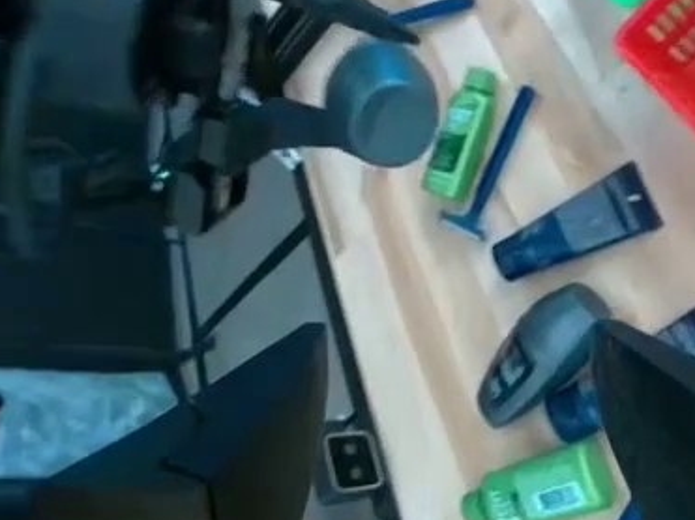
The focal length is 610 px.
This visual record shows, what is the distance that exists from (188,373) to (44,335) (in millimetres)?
524

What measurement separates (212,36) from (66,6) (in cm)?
5.9

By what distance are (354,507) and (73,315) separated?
2093mm

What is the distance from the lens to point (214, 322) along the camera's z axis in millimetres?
2316

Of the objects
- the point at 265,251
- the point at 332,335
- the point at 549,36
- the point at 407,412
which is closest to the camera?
the point at 549,36

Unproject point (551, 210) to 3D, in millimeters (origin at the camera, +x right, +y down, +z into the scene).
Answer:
(128, -31, 370)

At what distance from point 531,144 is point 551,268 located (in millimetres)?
91

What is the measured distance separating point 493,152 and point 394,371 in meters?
0.187

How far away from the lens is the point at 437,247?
18.42 inches

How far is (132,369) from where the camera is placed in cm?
236.2

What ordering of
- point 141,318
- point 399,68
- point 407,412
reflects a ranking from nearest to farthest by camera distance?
point 399,68 → point 407,412 → point 141,318

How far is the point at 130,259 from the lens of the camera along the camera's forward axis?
2570 mm

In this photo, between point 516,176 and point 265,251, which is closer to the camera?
point 516,176

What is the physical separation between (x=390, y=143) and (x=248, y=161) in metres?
0.093

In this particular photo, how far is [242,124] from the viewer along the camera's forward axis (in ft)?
0.904

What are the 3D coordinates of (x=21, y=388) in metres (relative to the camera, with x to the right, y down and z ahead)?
(-1.049, 0.416, 2.103)

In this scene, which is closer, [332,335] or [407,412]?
[407,412]

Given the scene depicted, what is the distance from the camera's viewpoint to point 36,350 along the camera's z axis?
2.189m

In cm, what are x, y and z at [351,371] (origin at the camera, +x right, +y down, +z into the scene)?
(0.5, 9.4, 52.2)

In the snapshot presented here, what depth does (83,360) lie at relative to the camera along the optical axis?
2.266 meters

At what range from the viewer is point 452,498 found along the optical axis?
420 millimetres

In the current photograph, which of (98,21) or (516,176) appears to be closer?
(98,21)

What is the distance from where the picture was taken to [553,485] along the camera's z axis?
334 mm
